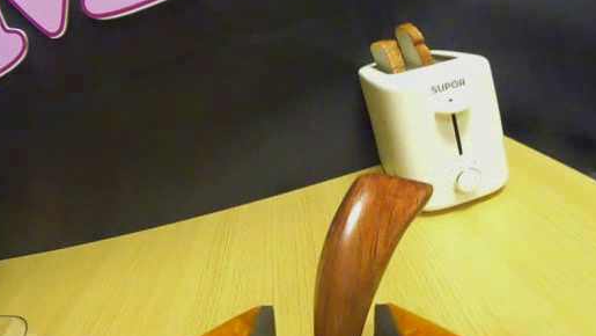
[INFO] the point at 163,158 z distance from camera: 49.4 cm
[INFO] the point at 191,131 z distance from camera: 47.9 cm
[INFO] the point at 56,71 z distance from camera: 38.6 cm
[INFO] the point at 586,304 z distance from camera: 19.0 cm
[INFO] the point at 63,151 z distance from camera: 44.9 cm
